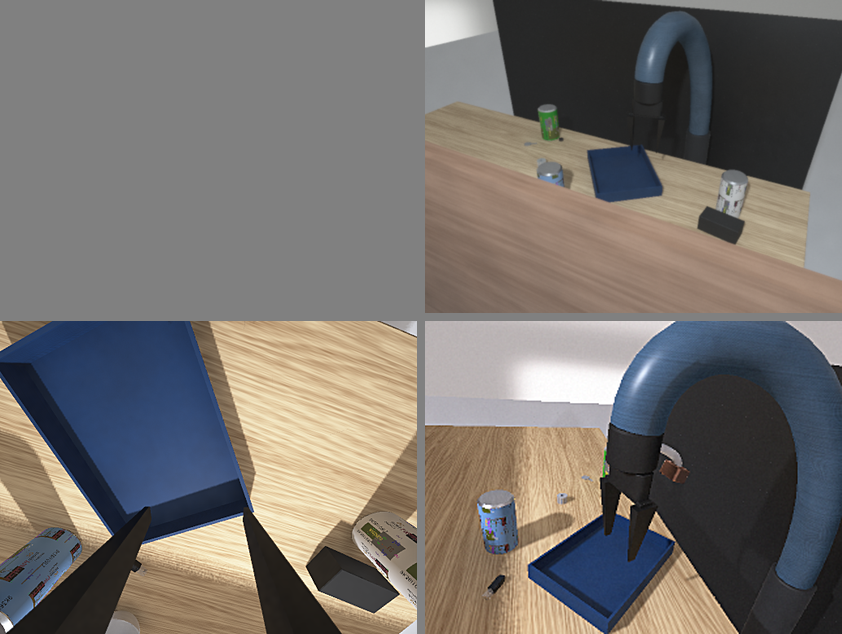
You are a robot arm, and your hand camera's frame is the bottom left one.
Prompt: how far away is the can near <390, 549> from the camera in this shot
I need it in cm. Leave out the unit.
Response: 21.8

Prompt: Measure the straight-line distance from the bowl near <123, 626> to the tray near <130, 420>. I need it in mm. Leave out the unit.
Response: 407

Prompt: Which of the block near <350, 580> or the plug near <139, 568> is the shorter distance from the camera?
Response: block

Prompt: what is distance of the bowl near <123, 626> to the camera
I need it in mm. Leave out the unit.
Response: 384

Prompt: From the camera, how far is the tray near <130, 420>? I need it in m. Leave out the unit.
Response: 0.226

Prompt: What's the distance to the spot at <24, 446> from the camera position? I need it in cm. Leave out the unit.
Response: 24.7

